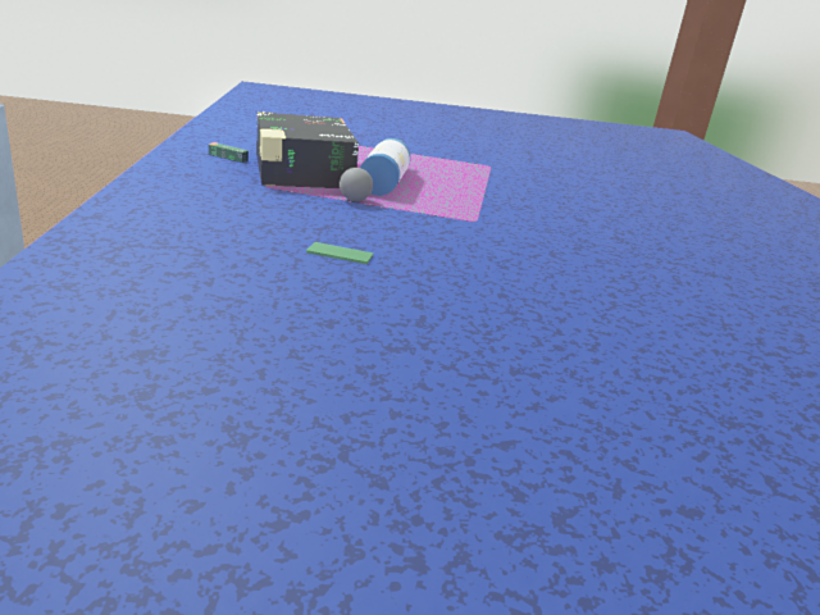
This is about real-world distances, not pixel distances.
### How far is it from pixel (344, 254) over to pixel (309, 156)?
246 millimeters

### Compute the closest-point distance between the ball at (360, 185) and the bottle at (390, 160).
16 millimeters

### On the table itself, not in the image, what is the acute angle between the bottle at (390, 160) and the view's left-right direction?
82 deg

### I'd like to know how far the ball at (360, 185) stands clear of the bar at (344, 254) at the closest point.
153 millimeters

